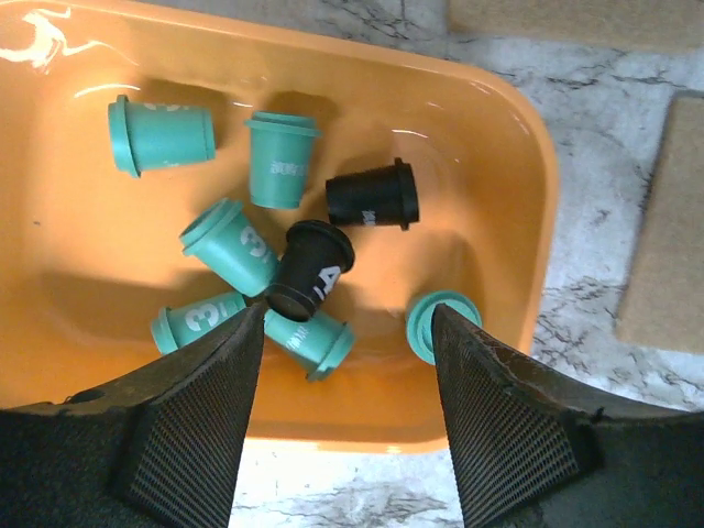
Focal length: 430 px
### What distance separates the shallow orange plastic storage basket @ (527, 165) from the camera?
Approximately 186 mm

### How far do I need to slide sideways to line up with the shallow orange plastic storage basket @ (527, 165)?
Right by 80 mm

